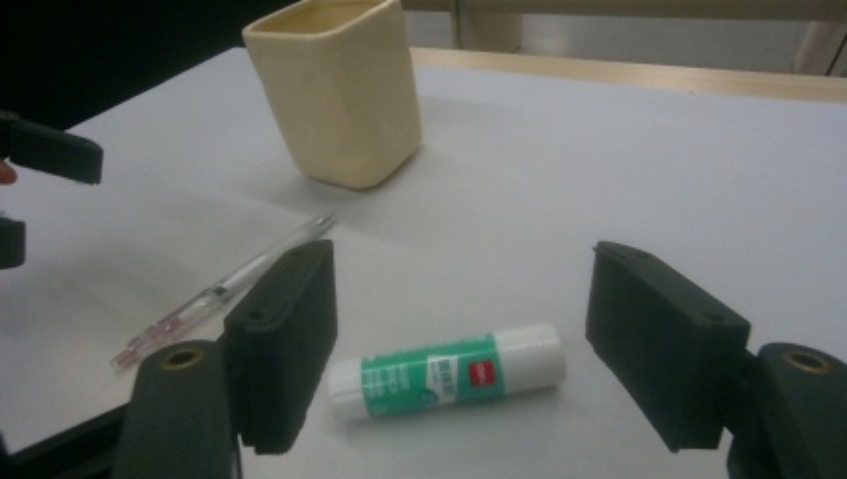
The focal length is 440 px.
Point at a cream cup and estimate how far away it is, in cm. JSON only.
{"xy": [340, 90], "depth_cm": 25.9}
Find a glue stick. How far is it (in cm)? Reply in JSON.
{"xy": [450, 374], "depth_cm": 17.4}
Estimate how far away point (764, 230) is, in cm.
23.3
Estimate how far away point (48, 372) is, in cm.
23.5
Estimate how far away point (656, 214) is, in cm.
25.5
